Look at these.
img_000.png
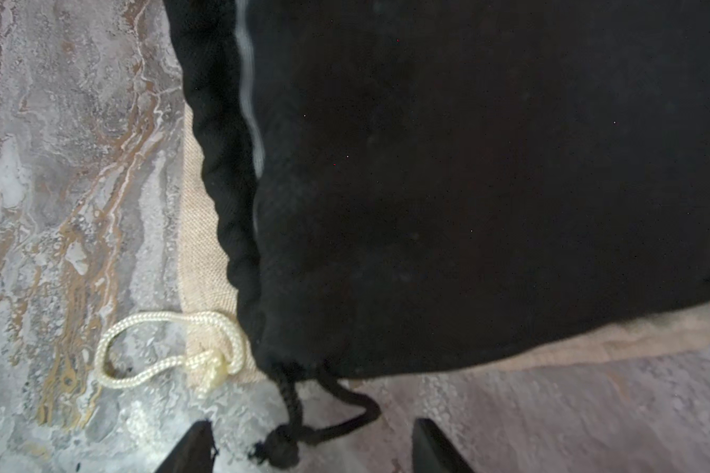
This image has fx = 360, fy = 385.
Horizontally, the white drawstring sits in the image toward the left.
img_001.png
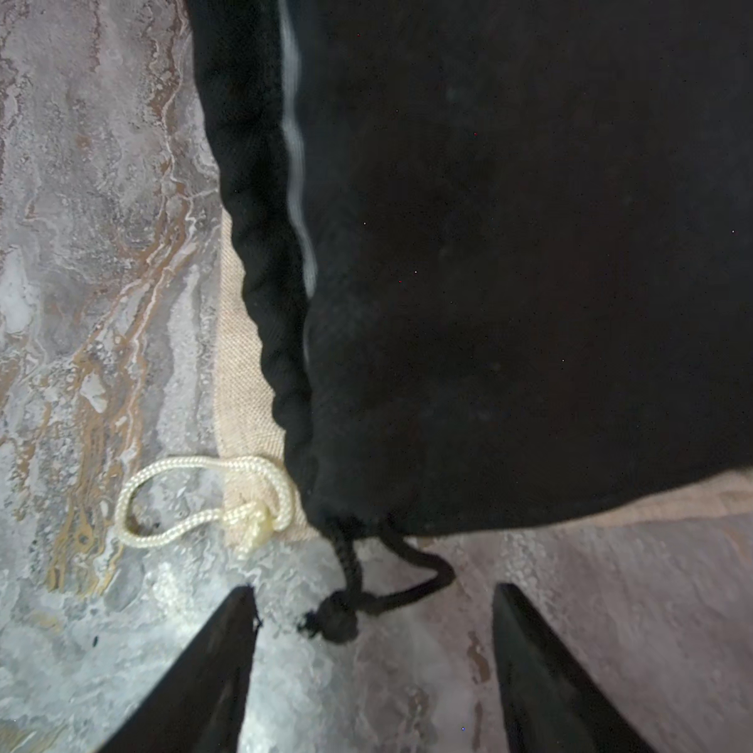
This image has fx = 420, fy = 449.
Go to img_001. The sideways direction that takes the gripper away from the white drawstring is right.
